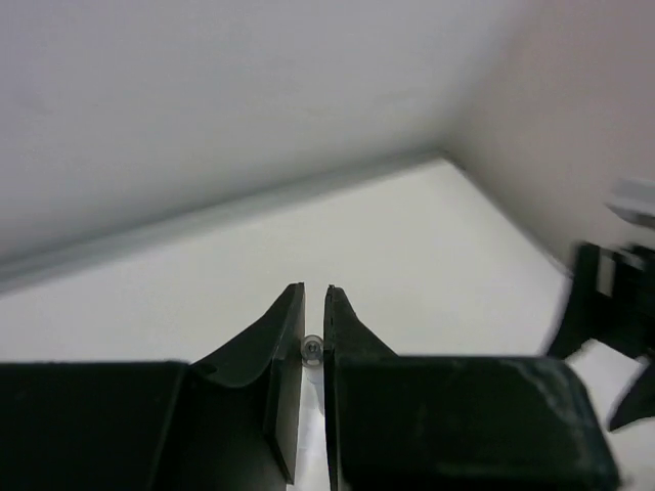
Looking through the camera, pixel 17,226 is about 50.2 cm away.
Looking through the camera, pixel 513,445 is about 2.9 cm away.
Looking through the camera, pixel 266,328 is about 10.0 cm away.
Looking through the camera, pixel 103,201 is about 55.9 cm away.
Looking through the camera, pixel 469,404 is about 3.1 cm away.
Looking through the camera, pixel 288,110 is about 66.0 cm away.
